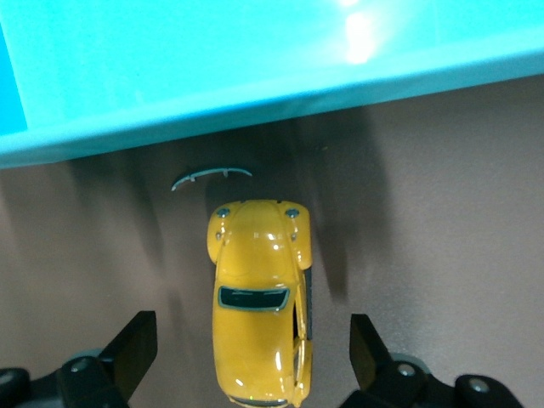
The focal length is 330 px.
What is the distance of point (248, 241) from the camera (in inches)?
5.43

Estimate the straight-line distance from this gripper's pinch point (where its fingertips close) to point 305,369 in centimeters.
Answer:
3.3

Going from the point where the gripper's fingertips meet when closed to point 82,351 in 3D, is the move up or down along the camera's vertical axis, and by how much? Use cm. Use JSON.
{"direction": "down", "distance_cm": 2.3}

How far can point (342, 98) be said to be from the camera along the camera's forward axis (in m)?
0.11

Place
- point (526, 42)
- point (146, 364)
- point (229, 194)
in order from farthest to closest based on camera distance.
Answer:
point (229, 194), point (146, 364), point (526, 42)

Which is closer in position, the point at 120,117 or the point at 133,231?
the point at 120,117

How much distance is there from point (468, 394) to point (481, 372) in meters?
0.09

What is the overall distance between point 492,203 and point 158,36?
0.582ft

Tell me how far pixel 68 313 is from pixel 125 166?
0.313 ft

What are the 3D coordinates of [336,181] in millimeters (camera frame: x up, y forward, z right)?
(13, 159, 30)

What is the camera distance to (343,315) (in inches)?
6.66

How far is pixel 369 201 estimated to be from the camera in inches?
6.25

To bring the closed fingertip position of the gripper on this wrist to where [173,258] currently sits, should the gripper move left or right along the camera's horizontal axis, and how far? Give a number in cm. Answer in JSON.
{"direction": "left", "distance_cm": 4.4}

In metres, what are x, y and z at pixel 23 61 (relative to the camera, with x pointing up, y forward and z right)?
(0.076, 0.169, -0.130)

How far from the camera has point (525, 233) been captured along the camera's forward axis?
0.494 feet

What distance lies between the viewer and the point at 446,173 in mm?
152

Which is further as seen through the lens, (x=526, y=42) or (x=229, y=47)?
(x=229, y=47)

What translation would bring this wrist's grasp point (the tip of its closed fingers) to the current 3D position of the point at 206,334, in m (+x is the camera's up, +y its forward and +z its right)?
(-0.008, 0.017, -0.028)

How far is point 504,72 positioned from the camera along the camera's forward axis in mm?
114

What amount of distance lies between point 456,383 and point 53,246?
0.20m

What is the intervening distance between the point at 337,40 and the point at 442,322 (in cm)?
14.5

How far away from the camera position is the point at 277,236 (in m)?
0.14

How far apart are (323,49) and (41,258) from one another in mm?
190

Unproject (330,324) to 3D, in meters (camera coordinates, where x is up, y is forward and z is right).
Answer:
(-0.061, 0.171, 0.029)

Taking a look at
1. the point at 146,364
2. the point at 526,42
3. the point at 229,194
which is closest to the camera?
the point at 526,42

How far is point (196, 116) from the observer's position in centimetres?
9.8

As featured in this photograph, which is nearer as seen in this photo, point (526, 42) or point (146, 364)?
point (526, 42)
